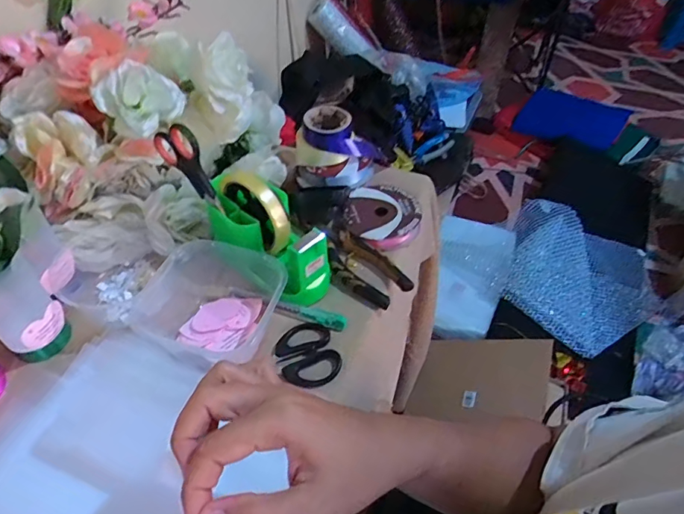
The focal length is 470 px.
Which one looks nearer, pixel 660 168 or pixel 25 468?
pixel 25 468

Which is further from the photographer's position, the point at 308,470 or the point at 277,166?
the point at 277,166

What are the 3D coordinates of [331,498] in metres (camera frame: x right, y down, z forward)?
(-0.005, 0.124, 0.242)

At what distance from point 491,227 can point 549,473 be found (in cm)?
95.3

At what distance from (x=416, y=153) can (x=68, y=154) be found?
70.8cm

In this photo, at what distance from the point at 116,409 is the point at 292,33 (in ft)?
3.664

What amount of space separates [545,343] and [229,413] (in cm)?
77.3

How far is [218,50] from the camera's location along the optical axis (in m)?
0.508

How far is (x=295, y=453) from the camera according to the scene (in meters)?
0.243

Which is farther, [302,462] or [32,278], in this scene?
[32,278]

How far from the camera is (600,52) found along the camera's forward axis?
2263mm

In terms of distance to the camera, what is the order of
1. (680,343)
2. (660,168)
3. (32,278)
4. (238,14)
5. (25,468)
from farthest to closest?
(660,168) → (238,14) → (680,343) → (32,278) → (25,468)

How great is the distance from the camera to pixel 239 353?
0.428 meters

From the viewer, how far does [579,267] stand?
1175 mm

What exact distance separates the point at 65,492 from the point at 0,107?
394 millimetres

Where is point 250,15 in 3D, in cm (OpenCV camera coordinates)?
(-23.1, -61.2, 119.2)

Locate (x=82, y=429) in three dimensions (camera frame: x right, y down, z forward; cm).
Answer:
(-21.7, 14.3, 39.2)

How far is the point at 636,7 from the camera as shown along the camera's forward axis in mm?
2146

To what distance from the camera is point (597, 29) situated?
7.302 ft

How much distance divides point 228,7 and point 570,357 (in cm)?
116.8

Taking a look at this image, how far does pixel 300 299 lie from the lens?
474 mm

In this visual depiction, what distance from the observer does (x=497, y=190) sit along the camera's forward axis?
1527mm

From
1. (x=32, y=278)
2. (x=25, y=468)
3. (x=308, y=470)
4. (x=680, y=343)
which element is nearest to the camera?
(x=308, y=470)
